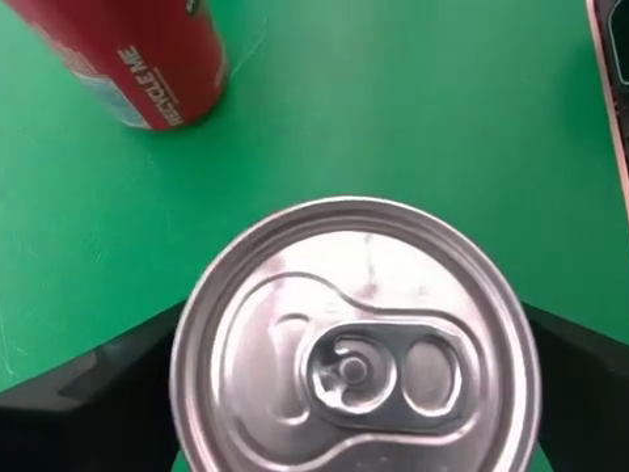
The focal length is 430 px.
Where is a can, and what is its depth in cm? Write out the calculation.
Pixel: (355, 354)
Endpoints: (176, 334), (531, 334)
Apparent span = 531 - 176 = 355 px
Actual span ≈ 5.3 cm
Distance = focal length * actual span / apparent span = 430 * 5.3 / 355 = 6.4 cm
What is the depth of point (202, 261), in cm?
19.0
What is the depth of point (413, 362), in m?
0.061
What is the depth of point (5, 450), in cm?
4.3
